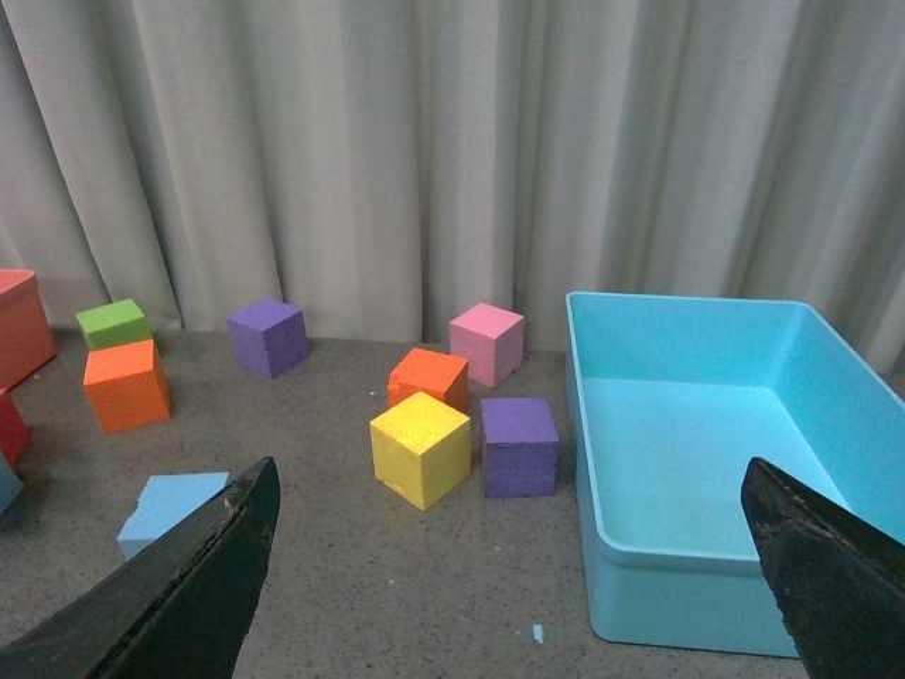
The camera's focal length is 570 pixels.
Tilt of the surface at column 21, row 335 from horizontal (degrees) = 86
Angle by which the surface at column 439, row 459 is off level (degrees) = 90
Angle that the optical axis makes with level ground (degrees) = 30
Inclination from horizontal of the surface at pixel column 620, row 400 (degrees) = 2
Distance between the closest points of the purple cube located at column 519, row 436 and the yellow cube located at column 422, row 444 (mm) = 9
